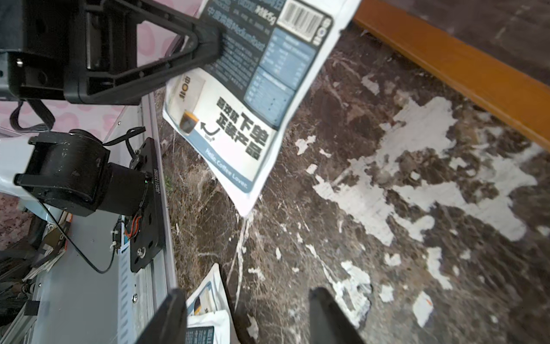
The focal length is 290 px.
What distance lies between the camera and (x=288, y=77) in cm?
13.6

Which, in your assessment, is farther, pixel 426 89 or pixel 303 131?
pixel 303 131

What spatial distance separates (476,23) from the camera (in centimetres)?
18.7

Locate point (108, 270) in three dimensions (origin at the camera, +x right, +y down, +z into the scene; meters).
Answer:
(-0.262, 0.143, 0.442)

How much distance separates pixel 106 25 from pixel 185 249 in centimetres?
24.7

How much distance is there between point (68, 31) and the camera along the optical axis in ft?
0.42

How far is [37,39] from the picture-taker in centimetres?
11.4

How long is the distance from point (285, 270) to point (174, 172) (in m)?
0.23

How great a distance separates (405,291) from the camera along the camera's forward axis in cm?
17.8

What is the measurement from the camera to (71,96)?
0.14 m

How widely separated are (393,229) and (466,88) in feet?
0.28

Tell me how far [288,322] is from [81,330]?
16.00 inches

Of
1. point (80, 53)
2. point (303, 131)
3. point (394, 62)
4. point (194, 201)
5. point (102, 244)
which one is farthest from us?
point (102, 244)

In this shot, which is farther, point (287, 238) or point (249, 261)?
point (249, 261)

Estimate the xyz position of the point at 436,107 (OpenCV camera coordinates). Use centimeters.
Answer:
(10.1, -3.9, 19.2)

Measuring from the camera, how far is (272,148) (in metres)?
0.14

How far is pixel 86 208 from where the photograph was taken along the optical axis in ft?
1.13

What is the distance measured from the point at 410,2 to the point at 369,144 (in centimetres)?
10.8

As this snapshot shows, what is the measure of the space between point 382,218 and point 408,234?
0.02 m

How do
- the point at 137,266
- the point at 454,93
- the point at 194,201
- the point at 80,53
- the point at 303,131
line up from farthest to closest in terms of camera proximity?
1. the point at 137,266
2. the point at 194,201
3. the point at 303,131
4. the point at 454,93
5. the point at 80,53

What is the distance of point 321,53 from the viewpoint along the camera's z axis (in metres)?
0.13

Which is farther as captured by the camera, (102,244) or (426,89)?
(102,244)

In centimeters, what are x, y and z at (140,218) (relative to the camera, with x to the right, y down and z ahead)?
(-19.0, 6.0, 39.5)
